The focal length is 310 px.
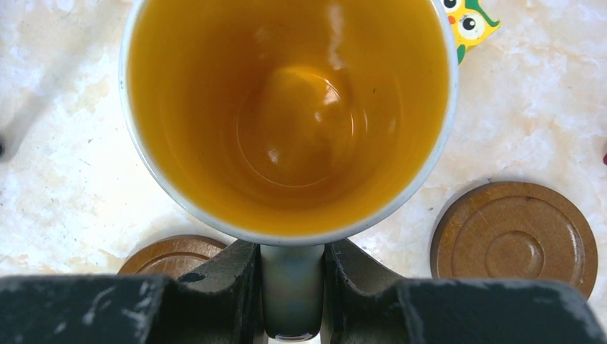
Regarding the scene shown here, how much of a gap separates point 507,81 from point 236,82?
0.197 meters

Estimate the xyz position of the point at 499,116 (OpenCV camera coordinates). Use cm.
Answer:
(13.9, -4.1, 21.8)

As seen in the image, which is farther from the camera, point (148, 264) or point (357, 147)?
point (148, 264)

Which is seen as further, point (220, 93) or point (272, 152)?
point (272, 152)

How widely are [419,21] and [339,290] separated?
7.3 cm

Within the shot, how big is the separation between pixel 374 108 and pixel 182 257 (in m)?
0.168

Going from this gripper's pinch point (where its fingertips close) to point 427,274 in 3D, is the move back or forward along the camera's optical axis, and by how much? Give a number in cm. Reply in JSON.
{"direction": "forward", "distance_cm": 7.1}

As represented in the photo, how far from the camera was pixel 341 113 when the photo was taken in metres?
0.136

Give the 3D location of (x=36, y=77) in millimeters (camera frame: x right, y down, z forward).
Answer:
(-194, -70, 222)

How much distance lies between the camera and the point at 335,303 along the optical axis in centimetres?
7.8

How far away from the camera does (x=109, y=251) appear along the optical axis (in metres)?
0.224

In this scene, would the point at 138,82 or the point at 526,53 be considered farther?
the point at 526,53

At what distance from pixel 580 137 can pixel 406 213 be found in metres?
0.135

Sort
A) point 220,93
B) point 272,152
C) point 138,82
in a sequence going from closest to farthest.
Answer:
1. point 138,82
2. point 220,93
3. point 272,152

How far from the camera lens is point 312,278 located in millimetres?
96

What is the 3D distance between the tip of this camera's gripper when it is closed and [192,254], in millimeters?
103

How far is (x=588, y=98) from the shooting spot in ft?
0.711

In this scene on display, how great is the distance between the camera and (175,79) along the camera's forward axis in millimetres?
92

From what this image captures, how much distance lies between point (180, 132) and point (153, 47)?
24mm

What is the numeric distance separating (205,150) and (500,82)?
8.44 inches

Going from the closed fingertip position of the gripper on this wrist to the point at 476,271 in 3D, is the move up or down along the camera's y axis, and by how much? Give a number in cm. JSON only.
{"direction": "down", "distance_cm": 4.8}

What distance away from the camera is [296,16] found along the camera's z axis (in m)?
0.111

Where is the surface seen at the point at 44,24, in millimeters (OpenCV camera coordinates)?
(-187, -108, 221)

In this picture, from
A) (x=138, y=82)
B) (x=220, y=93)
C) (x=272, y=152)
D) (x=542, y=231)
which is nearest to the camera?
(x=138, y=82)

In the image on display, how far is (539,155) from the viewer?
0.218 m

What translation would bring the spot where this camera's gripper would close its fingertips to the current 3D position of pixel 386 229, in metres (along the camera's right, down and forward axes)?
(0.063, 0.019, 0.072)

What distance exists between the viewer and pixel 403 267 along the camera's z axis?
221 millimetres
